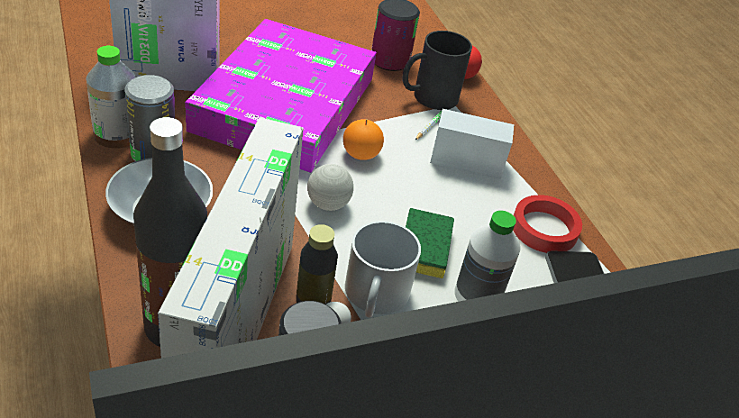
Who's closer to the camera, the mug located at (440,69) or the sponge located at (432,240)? The sponge is in front.
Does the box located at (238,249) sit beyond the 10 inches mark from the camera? Yes.
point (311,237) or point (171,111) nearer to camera Should be point (311,237).
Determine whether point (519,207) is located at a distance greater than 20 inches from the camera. Yes.
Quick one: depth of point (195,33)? 48.9 inches from the camera.
